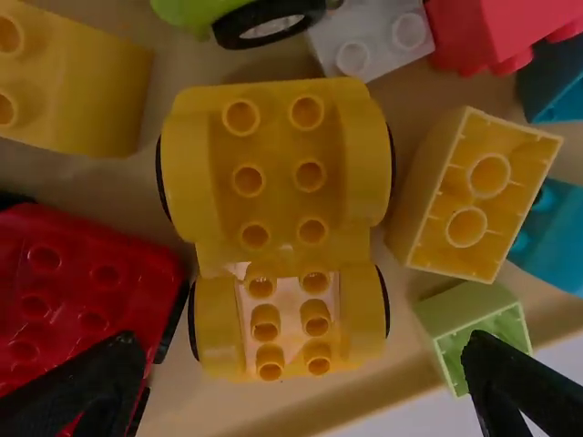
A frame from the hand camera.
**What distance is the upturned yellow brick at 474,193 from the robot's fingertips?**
7 cm

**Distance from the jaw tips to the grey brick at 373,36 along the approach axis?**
4 cm

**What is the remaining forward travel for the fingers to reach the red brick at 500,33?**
2 cm

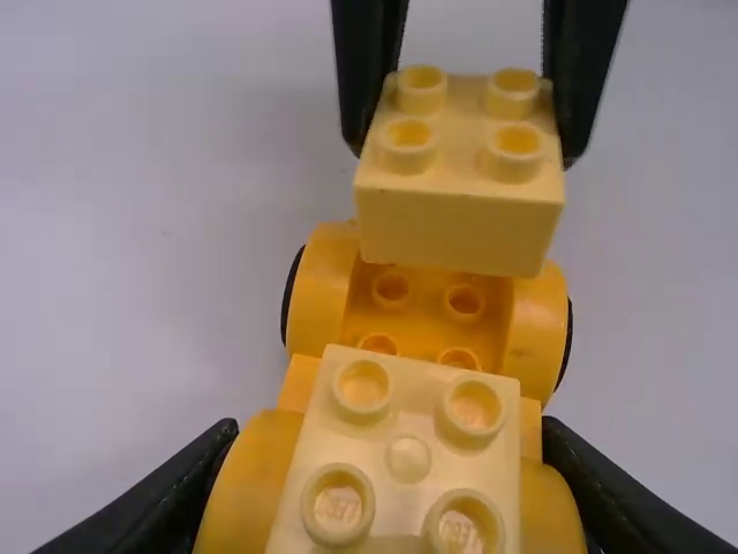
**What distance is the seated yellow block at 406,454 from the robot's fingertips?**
3 cm

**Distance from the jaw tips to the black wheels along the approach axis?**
1 cm

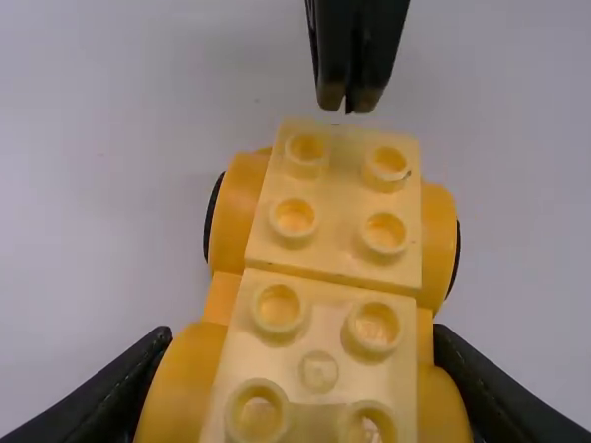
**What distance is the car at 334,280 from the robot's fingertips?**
3 cm

